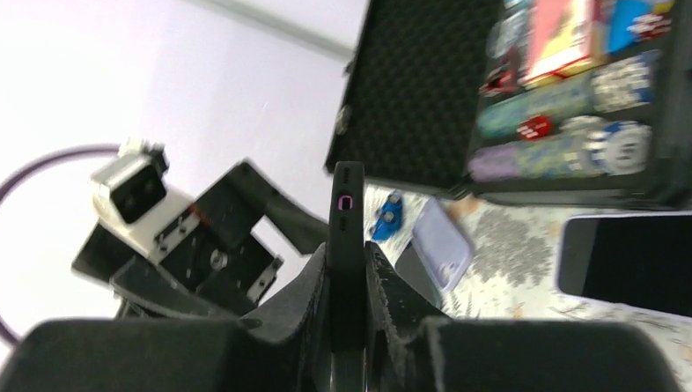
If I'm looking through this camera, how far away is the point at (441, 182)? [cm] A rough figure will do.
Answer: 48
From the camera, how far is the point at (72, 254)? [cm] A rough figure will do.
Answer: 81
How much distance separates the camera from the point at (499, 115)? [cm] A rough figure will do.
Answer: 40
